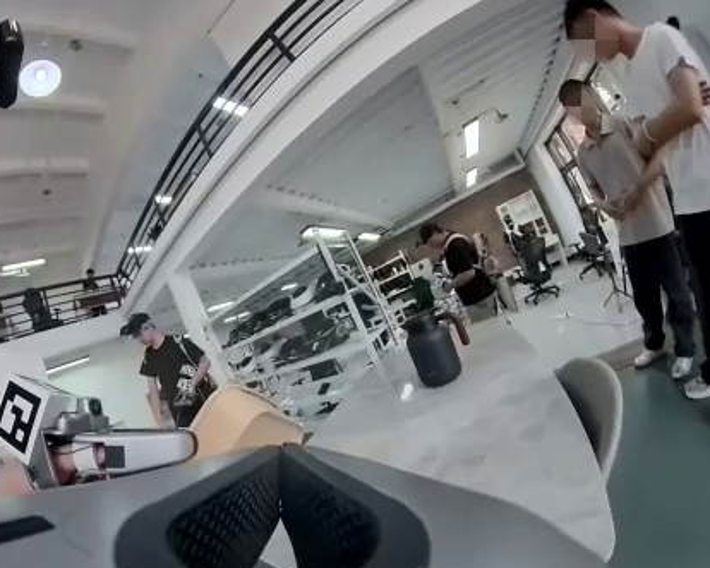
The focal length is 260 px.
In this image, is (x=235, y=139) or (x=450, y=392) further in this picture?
(x=235, y=139)

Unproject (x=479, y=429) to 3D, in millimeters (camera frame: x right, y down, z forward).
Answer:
(269, 285, 485)

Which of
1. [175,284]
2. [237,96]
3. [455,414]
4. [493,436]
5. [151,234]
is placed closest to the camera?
[493,436]

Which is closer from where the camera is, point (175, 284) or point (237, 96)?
point (237, 96)

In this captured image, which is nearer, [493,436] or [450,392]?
[493,436]

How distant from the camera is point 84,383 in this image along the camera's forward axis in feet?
10.044

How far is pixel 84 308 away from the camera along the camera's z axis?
324.2 centimetres

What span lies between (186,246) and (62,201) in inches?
201.30

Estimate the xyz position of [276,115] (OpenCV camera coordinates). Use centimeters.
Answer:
(-54.4, -135.5, 185.6)

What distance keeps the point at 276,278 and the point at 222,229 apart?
2.964ft

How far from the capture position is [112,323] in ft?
11.355

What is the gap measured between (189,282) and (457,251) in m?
3.077

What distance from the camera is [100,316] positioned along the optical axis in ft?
10.785

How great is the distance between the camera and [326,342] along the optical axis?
2.327m

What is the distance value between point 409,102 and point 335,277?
204.8 cm

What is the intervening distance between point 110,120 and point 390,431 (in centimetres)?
624.3

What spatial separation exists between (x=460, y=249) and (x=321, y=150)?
1703mm

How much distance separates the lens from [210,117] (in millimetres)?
2478

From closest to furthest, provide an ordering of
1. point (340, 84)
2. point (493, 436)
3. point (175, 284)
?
point (493, 436), point (340, 84), point (175, 284)

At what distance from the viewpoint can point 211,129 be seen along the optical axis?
2466 mm

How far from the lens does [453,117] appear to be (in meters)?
3.107

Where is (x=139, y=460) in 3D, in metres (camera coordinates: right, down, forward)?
(-0.163, 0.139, 0.129)

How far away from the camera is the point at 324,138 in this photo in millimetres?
2524
